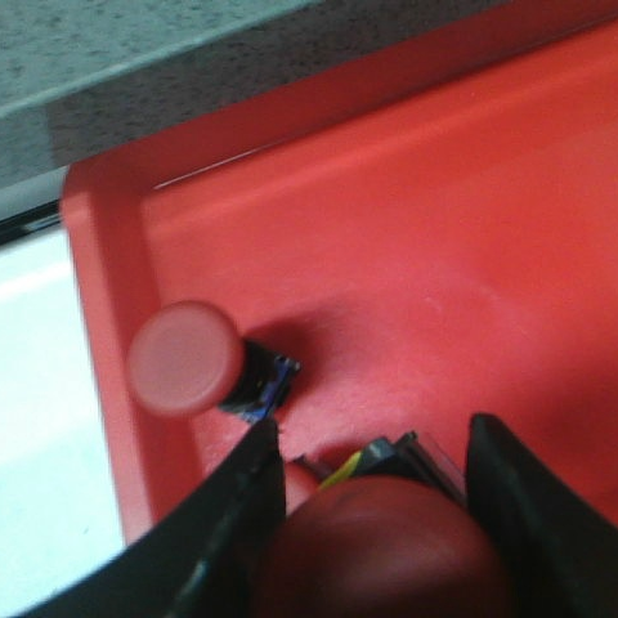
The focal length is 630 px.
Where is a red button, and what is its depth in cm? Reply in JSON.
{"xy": [187, 354], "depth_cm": 20.9}
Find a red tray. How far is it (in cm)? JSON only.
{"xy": [541, 243], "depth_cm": 28.0}
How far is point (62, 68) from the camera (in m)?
0.225
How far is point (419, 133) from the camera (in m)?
0.303
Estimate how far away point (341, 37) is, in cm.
24.3
